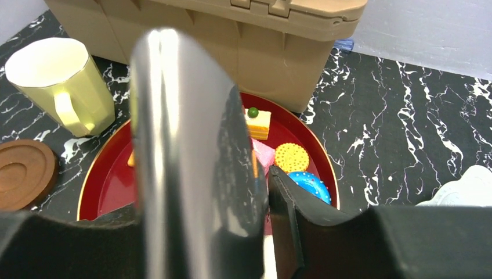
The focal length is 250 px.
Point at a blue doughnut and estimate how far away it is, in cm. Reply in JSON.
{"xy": [304, 178], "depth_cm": 29.9}
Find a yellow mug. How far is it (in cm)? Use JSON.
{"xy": [51, 71], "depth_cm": 27.1}
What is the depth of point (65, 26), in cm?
39.2
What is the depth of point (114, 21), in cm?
34.8
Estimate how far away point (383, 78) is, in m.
0.44
